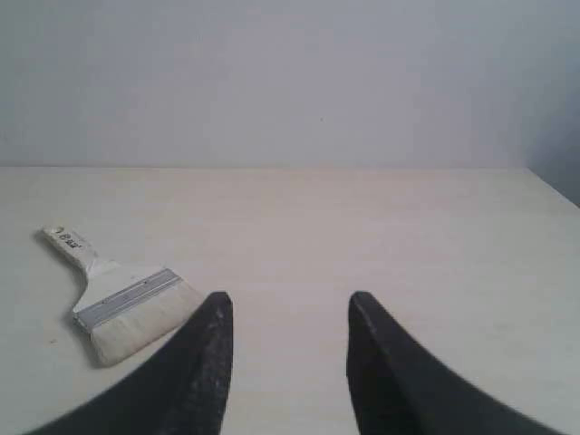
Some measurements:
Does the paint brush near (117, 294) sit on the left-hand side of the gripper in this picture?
yes
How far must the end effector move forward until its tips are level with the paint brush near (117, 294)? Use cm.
26 centimeters
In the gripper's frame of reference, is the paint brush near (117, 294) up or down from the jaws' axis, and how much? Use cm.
16 centimeters down
